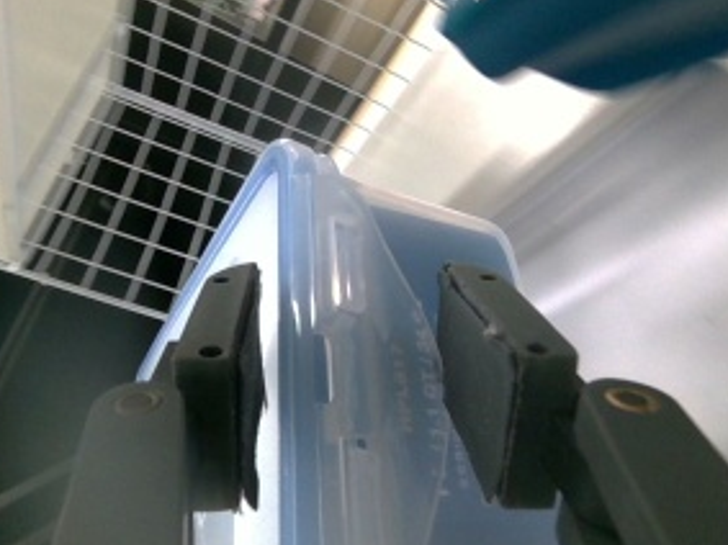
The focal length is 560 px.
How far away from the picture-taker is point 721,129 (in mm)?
140

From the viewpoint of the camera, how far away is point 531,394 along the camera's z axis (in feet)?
0.245

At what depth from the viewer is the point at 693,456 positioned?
0.062 m

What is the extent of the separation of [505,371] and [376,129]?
0.999 ft

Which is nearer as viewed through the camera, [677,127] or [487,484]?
[487,484]

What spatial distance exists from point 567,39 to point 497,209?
12.3 centimetres

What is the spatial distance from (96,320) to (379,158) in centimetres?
118.6

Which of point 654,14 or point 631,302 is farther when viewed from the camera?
point 631,302

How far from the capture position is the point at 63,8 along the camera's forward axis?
229mm

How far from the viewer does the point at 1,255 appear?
0.285 metres

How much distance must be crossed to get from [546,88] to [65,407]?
1.319 metres

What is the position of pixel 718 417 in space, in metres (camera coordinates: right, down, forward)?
(0.069, 0.029, 0.117)

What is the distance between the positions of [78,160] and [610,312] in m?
0.339

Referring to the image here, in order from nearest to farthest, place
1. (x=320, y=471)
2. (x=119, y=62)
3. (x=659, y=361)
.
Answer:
(x=320, y=471)
(x=659, y=361)
(x=119, y=62)

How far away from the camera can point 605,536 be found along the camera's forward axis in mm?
66

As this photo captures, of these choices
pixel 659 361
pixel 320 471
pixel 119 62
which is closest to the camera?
pixel 320 471

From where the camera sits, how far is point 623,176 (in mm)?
162

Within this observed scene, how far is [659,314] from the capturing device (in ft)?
0.445

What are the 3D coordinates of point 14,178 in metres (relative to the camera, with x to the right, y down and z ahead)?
(-0.160, -0.043, 0.238)

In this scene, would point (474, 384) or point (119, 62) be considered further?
point (119, 62)

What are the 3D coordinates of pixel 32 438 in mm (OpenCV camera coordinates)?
(-740, 372, 1166)

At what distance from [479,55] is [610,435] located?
2.49 inches

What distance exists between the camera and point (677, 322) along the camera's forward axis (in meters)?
0.131
